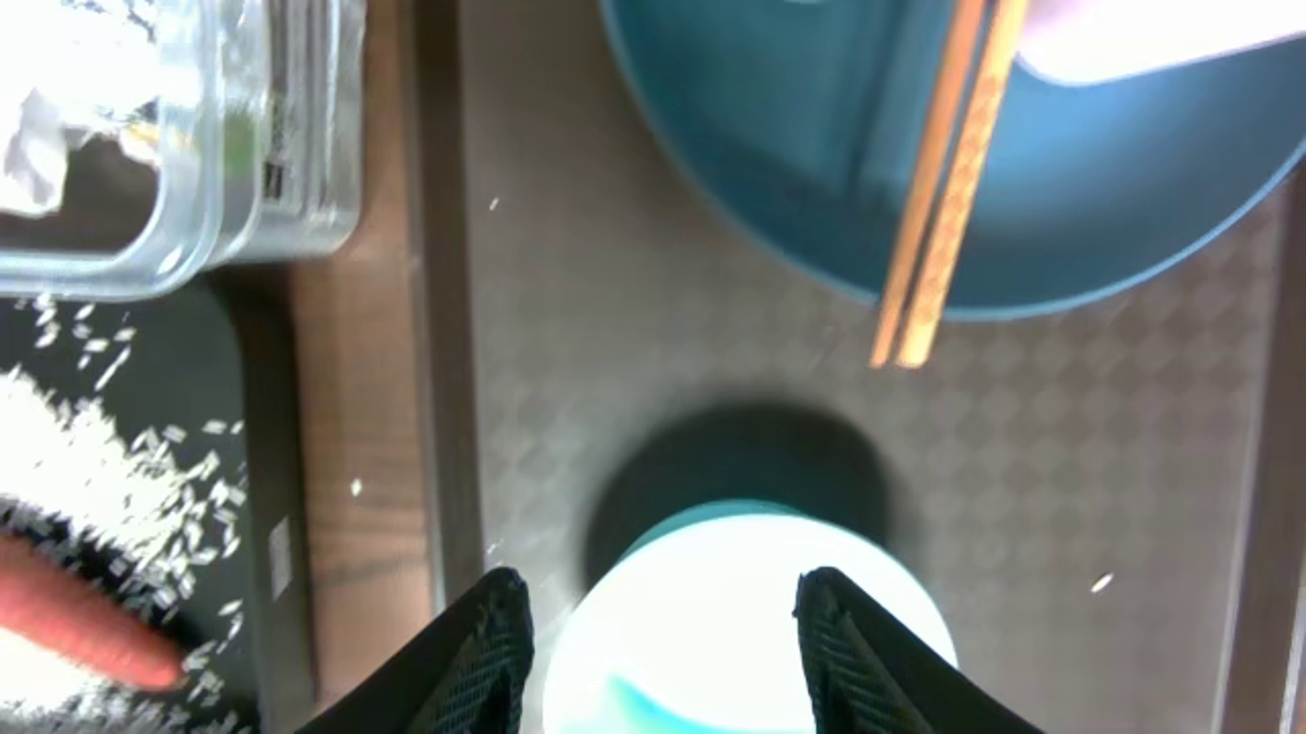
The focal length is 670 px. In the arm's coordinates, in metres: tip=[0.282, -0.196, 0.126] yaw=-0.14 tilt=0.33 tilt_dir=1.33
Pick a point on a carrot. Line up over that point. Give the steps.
Carrot: at (56, 610)
Going straight down, the gripper lands at: (641, 418)
Offset right in the image ≈ -0.194 m
Offset up in the image ≈ -0.065 m
Image right, in the arm's axes = (cos(yaw), sin(yaw)) = (cos(-0.14), sin(-0.14)) = (0.990, -0.140)
Image up, in the arm's axes = (-sin(yaw), cos(yaw)) = (0.140, 0.990)
Move = offset right × image right + offset up × image up = -0.194 × (0.990, -0.140) + (-0.065) × (0.140, 0.990) = (-0.201, -0.037) m
Goal = tip + move = (0.282, -0.196) + (-0.201, -0.037) = (0.081, -0.233) m
Distance to move = √((-0.201)² + (-0.037)²) = 0.204 m
Already lined up (within 0.02 m)? 0.204 ≥ 0.02, so no
